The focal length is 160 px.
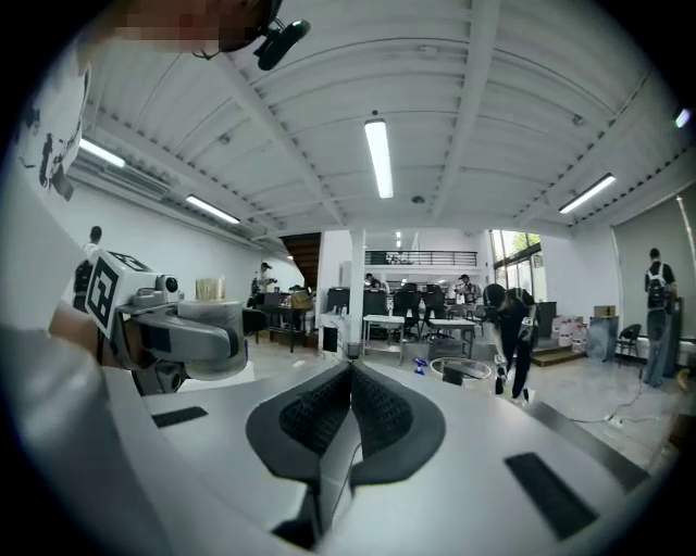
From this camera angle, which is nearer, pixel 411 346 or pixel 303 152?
pixel 303 152

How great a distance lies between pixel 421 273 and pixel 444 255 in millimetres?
1395

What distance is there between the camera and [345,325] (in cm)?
312.3

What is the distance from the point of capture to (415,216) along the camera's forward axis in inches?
135.66

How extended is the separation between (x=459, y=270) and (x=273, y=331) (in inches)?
308.54

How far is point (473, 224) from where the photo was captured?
3070 millimetres

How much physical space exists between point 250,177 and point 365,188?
2133 millimetres

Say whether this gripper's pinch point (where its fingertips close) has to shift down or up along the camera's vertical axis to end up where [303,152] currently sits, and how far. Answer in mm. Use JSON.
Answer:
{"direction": "up", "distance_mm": 1896}

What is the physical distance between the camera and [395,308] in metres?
3.518

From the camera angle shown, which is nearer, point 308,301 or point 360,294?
point 360,294

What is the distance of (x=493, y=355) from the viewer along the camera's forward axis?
8.575 ft

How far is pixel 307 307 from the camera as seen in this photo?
409.0 centimetres

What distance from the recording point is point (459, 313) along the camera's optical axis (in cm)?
342.9

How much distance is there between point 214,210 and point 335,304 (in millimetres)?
3384

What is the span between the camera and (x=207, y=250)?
3.903m

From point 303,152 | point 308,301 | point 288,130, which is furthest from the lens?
point 308,301

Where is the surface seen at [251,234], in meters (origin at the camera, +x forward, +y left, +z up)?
(4.890, 3.225, 1.510)

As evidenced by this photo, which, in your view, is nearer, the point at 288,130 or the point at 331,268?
the point at 288,130

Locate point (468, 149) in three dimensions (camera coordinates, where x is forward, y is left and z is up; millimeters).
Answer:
(1557, -1587, 1740)

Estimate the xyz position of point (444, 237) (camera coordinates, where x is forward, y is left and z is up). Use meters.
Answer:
(7.095, -4.541, 2.020)

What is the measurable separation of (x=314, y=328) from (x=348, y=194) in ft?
10.508

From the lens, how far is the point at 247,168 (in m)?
2.215

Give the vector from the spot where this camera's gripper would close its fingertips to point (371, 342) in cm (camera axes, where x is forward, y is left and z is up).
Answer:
(335.4, -49.6, -133.7)

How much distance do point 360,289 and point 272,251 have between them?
4.059m

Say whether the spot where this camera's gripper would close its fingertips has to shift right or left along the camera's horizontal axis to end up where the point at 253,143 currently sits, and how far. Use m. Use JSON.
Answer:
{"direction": "left", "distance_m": 1.330}

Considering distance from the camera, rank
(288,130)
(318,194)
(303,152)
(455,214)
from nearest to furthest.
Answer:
(288,130), (303,152), (318,194), (455,214)

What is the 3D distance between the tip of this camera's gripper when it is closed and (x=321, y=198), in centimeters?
320.6
